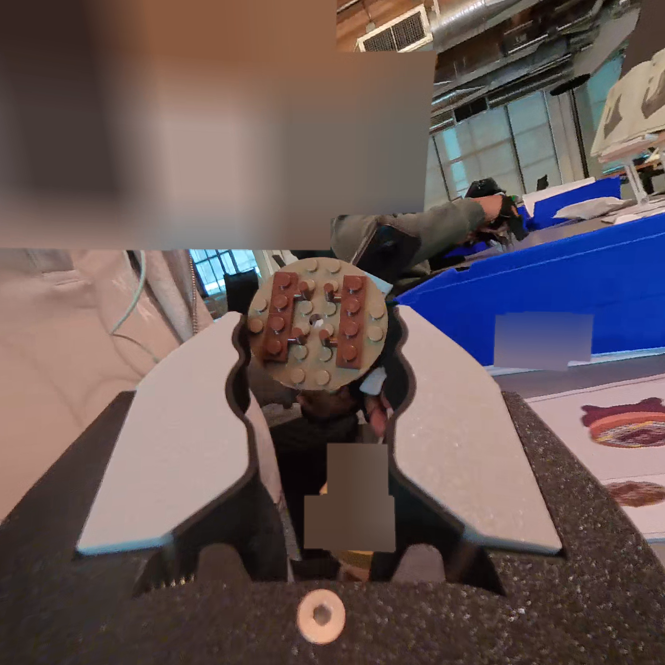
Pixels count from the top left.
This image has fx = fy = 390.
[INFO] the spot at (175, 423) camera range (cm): 8.0
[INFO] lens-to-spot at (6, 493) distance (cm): 15.6
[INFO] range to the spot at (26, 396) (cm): 18.4
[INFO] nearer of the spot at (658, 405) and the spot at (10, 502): spot at (10, 502)
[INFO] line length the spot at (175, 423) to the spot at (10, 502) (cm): 13.5
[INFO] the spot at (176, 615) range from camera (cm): 4.7
